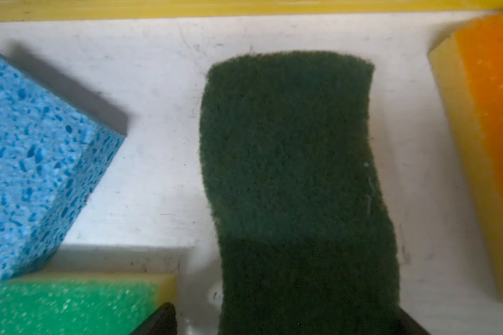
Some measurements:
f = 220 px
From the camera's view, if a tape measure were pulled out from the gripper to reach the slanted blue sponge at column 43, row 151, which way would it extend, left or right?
left

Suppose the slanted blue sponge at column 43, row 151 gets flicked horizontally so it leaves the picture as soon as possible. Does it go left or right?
left

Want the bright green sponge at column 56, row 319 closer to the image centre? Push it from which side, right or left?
left

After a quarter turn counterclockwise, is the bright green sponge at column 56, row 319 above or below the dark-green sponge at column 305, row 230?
below

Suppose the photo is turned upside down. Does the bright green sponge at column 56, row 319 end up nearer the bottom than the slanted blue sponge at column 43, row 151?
no

